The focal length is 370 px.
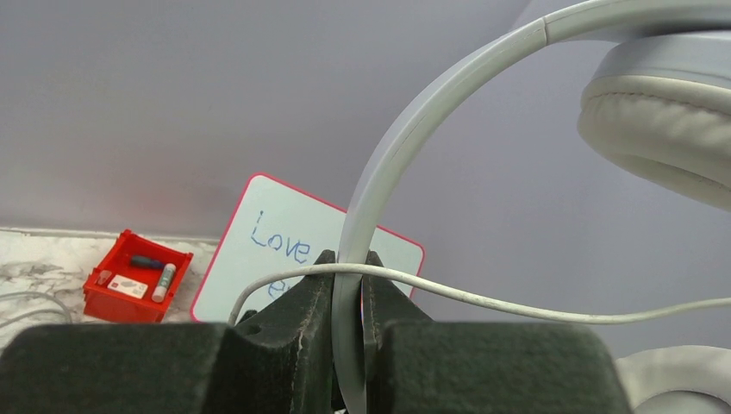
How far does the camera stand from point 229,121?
0.678 m

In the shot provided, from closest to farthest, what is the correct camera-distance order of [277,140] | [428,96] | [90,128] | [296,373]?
1. [296,373]
2. [428,96]
3. [90,128]
4. [277,140]

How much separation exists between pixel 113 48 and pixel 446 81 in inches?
23.38

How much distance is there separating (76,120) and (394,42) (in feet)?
1.805

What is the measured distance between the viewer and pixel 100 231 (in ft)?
2.341

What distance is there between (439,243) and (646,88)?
2.749ft

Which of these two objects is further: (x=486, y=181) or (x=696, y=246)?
(x=486, y=181)

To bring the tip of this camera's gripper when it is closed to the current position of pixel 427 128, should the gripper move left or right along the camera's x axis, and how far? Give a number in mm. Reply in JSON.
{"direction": "right", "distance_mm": 24}

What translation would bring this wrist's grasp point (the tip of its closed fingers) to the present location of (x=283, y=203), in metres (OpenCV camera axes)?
(-0.162, -0.035, 0.587)

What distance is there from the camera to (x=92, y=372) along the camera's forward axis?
0.031 m

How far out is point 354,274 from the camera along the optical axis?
0.112m

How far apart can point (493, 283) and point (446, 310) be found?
139 millimetres

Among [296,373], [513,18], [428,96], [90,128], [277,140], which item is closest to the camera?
[296,373]

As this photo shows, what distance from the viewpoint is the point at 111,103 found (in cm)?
56.7

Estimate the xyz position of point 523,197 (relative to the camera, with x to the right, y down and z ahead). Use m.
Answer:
(0.327, -0.030, 0.786)

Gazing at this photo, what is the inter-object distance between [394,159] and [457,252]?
32.11 inches

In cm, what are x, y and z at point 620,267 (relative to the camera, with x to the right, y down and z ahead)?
(44.5, 10.0, 65.5)

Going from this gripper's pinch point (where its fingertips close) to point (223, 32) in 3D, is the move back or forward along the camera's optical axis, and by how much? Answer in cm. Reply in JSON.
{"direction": "forward", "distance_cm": 41.3}

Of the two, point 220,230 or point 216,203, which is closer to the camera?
point 216,203

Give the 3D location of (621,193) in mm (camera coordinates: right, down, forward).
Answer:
(453, -32, 664)

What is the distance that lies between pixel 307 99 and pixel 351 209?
2.126 ft

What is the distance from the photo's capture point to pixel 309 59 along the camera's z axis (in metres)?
0.657

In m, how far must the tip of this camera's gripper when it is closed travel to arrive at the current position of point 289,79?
0.596

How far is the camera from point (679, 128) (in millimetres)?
99

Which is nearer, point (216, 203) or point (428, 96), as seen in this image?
point (428, 96)

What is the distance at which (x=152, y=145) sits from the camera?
0.644 meters

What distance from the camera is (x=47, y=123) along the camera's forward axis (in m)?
0.548
